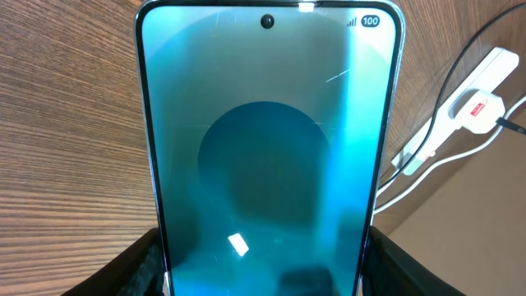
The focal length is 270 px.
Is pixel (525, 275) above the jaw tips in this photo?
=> no
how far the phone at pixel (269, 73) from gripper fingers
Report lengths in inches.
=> 2.3 inches
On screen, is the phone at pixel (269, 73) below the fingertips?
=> no
